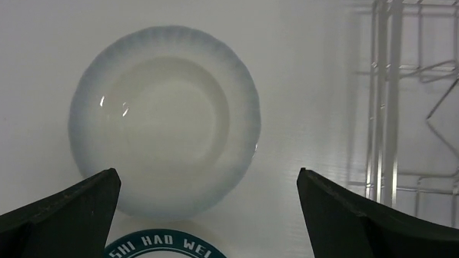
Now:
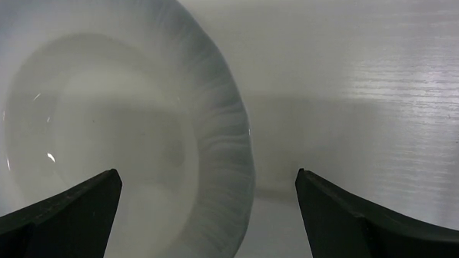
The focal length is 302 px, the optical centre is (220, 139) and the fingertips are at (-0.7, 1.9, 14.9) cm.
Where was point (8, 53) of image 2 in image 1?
[120, 64]
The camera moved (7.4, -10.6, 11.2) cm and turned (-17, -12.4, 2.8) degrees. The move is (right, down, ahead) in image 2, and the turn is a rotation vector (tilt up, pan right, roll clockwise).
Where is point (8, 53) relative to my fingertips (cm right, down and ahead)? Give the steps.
Same point in image 1: (120, 64)
Lens distortion: small
Corrected for the turn = (120, 64) rotated by (17, 12.4, -2.8) degrees = (175, -31)
Shift in x = 175 - 8 = 167 px
Pixels from centre = 175 - 220 = -45 px
Depth = (focal length * move right - pixels from centre * move ahead) / shift = (302 * 7.4 - (-45) * 11.2) / 167 = (2234.8 - (-504)) / 167 = 2738.8 / 167 = 16.4 cm
Right of the camera ~ -11.7 cm
Down from the camera ~ -4.7 cm
Offset = (right, down, depth) - fingertips = (-11.7, -4.7, 16.4) - (-0.7, 1.9, 14.9) = (-11.0, -6.6, 1.5) cm
Between the fingers? no
